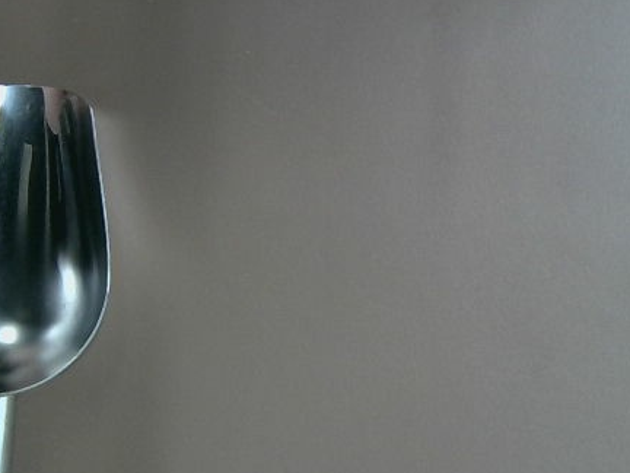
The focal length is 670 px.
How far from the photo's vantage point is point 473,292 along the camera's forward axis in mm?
352

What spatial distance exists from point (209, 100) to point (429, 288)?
0.488ft

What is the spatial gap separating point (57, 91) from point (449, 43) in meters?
0.198

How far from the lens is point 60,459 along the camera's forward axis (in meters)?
0.343

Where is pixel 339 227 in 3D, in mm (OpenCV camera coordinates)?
(12, -5, 348)

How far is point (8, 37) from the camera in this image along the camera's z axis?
336 mm

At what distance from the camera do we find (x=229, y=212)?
34.4 centimetres

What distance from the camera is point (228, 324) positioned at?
34.6 cm

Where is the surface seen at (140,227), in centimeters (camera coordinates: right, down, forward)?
(-8.8, -0.5, 34.3)

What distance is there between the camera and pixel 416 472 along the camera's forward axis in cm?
35.3

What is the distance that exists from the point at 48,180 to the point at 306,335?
0.484 ft

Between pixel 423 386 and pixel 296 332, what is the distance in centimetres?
7.3

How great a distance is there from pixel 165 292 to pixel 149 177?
0.193ft

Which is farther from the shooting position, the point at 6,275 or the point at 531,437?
the point at 531,437

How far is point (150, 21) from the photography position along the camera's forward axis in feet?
1.115

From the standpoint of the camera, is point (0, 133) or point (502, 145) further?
point (502, 145)

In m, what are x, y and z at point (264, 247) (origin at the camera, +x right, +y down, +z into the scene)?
(-0.026, 0.006, 0.346)

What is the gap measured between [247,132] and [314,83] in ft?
0.139

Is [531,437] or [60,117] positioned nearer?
[60,117]

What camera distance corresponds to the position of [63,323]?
12.62 inches

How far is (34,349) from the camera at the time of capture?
1.034 feet
